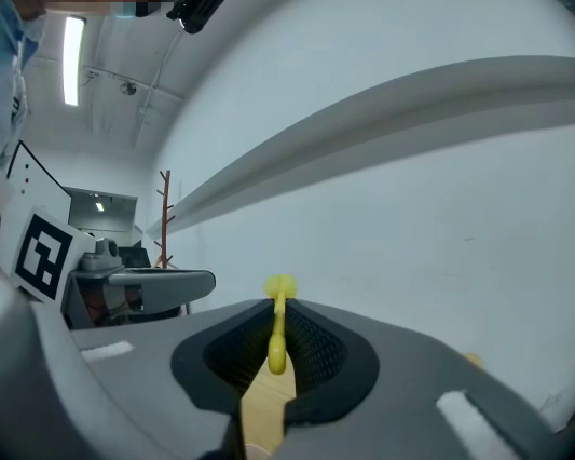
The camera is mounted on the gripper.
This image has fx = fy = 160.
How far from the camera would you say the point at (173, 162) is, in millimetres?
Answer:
1292 millimetres
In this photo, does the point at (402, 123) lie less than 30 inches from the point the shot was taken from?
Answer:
yes
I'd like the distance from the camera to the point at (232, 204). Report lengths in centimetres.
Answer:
86.1 centimetres
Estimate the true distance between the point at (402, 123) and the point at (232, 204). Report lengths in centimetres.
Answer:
83.3 centimetres
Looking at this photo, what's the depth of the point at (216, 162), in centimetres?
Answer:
72.4 centimetres
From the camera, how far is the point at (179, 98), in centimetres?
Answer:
144.4 centimetres
